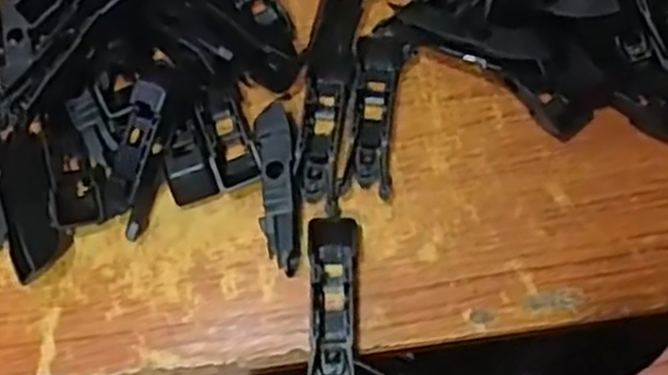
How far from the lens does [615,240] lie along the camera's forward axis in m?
0.315

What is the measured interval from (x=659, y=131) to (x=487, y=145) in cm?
7.0

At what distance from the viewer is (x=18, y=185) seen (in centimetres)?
31.8

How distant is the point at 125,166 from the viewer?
1.037ft

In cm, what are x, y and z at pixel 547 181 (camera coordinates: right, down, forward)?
(8.6, -0.2, 32.3)

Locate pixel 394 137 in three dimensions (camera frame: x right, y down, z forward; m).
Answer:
(0.025, -0.021, 0.333)

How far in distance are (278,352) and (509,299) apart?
9.1 centimetres

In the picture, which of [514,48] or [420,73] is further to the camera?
[420,73]

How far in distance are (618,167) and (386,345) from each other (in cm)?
11.7

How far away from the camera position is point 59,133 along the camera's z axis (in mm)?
327

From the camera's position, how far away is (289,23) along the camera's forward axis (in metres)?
0.343

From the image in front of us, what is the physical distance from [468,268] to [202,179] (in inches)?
4.33

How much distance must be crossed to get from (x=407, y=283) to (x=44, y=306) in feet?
0.468

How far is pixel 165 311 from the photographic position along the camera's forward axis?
31.7cm

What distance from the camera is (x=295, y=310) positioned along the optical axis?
314mm

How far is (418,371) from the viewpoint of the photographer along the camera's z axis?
0.405 metres

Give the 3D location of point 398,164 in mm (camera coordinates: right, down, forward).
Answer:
(26, -10, 329)

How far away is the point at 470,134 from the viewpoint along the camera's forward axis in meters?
0.330
